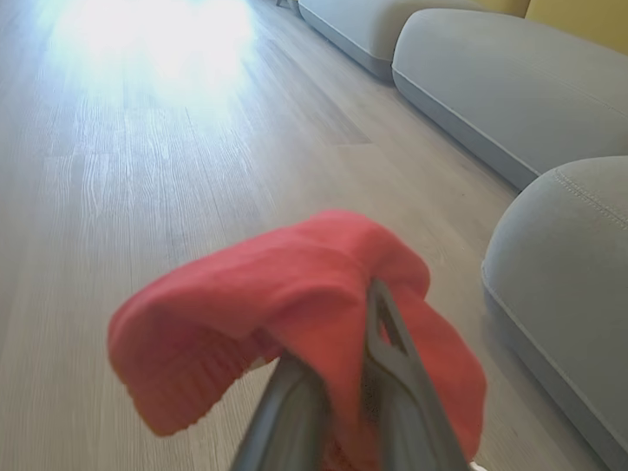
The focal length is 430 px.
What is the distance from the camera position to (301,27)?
2531mm

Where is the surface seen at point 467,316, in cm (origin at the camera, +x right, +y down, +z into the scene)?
(30.1, 16.0, 80.5)

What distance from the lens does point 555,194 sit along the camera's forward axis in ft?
1.861

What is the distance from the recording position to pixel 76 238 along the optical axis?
90.6 centimetres

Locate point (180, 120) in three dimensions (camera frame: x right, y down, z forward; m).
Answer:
(-0.417, -0.363, 1.389)

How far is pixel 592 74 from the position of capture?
992 mm

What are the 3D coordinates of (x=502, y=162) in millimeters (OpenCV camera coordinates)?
(555, -216, 1201)

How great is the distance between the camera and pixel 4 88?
1446 mm

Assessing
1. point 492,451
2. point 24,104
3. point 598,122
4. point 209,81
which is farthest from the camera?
point 209,81

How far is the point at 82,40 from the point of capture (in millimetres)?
1918

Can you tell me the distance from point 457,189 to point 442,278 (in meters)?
0.405

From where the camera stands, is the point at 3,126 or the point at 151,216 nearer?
the point at 151,216

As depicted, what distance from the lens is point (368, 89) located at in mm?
1779

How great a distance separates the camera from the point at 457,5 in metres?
1.693

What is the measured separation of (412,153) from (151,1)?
85.06 inches

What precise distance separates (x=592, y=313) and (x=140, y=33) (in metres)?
2.230

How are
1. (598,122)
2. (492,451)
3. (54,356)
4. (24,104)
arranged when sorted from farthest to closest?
1. (24,104)
2. (598,122)
3. (54,356)
4. (492,451)

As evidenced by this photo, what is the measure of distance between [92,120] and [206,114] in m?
0.330

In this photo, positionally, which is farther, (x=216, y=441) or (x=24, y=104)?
(x=24, y=104)

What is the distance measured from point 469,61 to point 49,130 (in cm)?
124.6

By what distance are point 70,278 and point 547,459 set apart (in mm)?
862

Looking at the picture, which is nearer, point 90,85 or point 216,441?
point 216,441

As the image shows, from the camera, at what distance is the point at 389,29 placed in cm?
172.5
